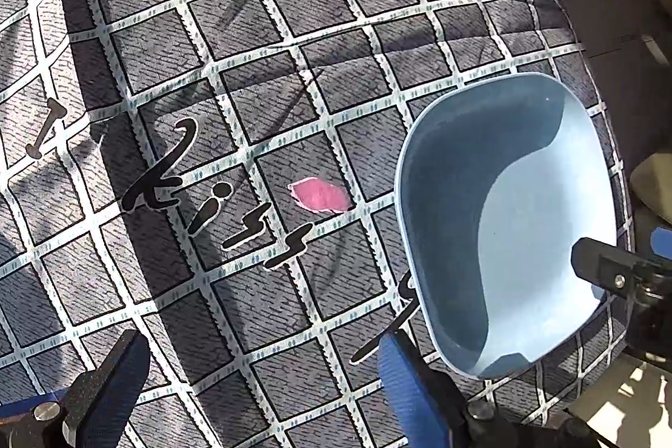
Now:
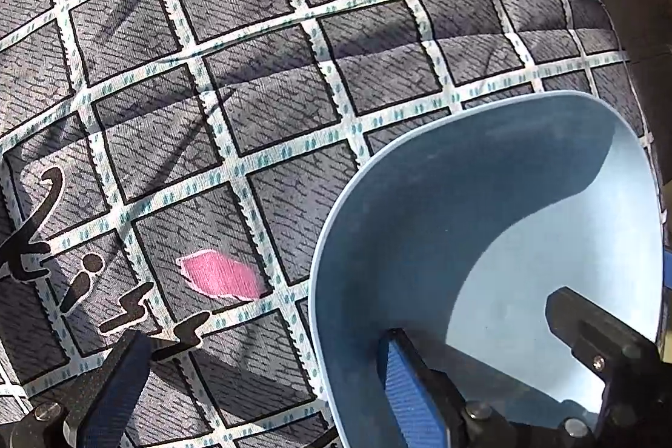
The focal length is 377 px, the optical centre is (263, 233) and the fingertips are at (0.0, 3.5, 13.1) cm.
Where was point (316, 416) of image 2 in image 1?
[387, 305]
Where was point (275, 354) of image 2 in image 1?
[358, 254]
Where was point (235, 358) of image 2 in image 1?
[331, 258]
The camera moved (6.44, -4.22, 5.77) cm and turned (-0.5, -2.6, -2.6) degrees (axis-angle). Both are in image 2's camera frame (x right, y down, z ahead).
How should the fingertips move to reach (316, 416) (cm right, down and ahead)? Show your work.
In image 1: (387, 305)
Lens distortion: too large to triangulate
Depth ~ 13.8 cm
Right of the camera ~ 2.2 cm
Down from the camera ~ 7.4 cm
From the fingertips = (right, down, depth) - fingertips = (2.2, 7.4, 13.8) - (0.0, 3.5, 13.1) = (2.2, 3.9, 0.7) cm
Between the fingers? no
